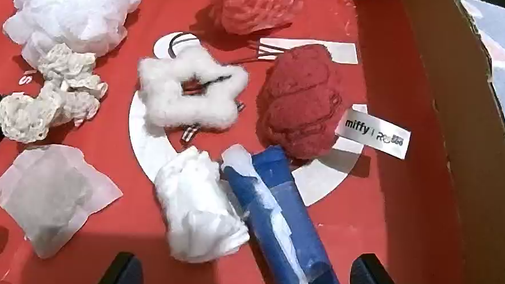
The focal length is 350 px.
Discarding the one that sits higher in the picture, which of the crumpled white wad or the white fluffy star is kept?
the crumpled white wad
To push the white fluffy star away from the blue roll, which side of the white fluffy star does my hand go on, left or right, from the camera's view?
right
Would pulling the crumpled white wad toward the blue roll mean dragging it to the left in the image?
no
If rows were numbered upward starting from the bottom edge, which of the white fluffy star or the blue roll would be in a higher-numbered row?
the white fluffy star
